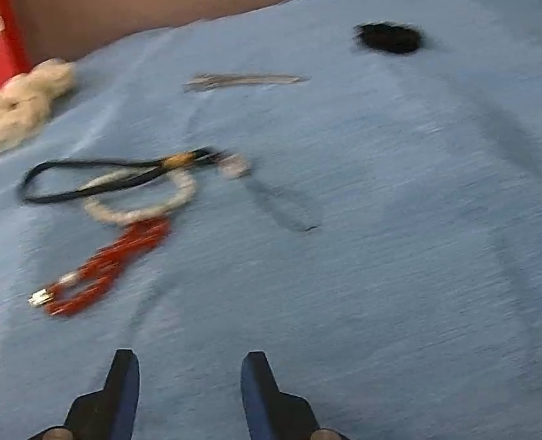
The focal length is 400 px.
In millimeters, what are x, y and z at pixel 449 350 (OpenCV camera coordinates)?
(67, 45, 132)

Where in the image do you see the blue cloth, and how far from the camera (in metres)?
[457,264], 0.154 metres

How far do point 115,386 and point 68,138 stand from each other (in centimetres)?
23.9

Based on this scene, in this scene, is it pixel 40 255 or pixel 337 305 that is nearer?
pixel 337 305

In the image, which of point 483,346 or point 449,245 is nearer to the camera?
point 483,346

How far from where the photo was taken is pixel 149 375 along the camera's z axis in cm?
14.6

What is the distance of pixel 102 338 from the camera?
0.528ft

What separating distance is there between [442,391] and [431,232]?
0.069 metres

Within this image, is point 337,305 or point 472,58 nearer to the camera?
point 337,305

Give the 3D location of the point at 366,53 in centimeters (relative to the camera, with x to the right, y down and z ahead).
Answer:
(7.2, -11.9, 26.7)

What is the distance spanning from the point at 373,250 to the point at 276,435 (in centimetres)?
10.3

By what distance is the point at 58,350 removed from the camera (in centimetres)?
15.9

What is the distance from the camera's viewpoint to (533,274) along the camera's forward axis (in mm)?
142

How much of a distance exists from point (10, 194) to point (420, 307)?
0.260 meters

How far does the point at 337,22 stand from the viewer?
31.9 centimetres

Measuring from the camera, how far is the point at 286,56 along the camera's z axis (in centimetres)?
29.0

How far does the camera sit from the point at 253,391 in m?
0.102

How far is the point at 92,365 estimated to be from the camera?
0.152m

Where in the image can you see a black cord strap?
(77,179)
